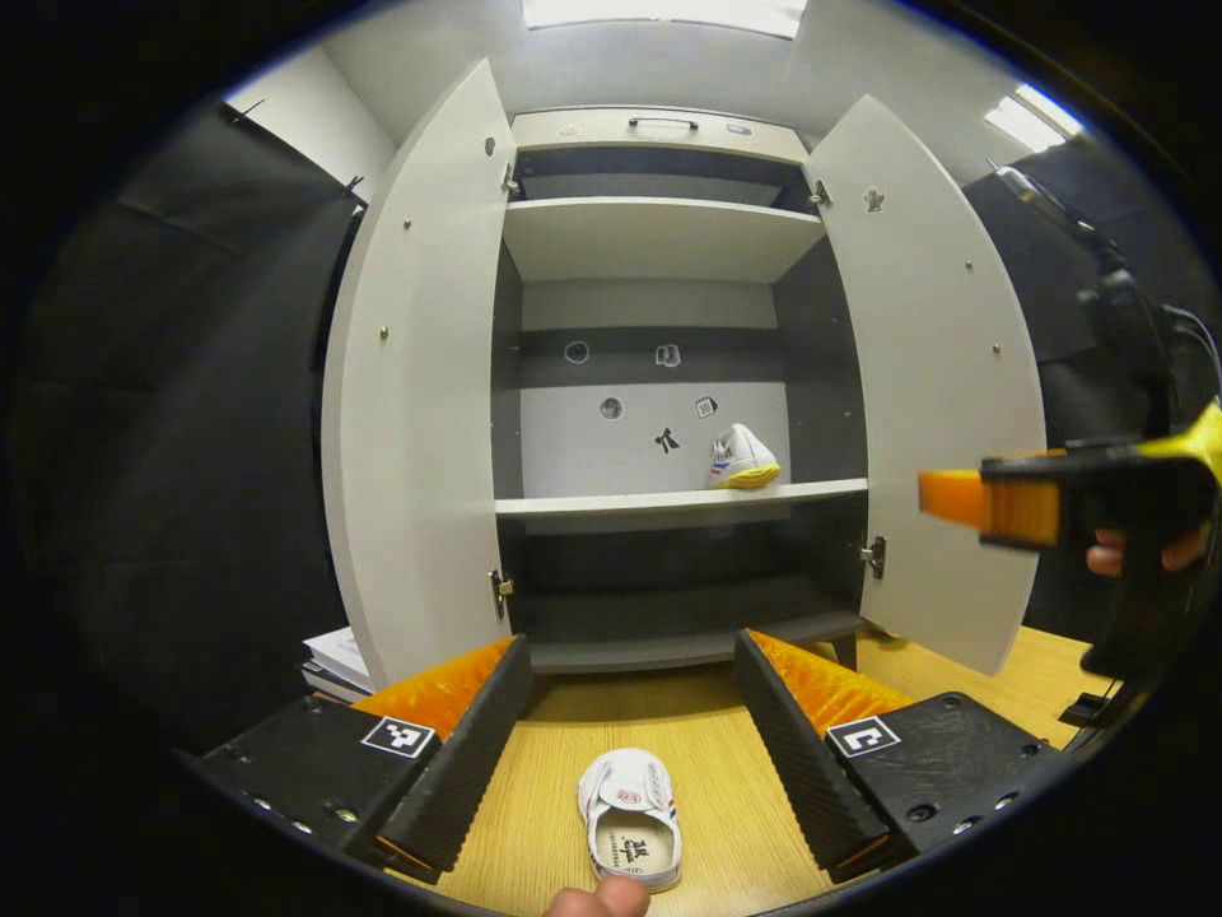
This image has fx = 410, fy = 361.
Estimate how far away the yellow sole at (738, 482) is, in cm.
44.6
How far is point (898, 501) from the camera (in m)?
0.382
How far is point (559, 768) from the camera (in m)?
0.307
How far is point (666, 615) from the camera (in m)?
0.503
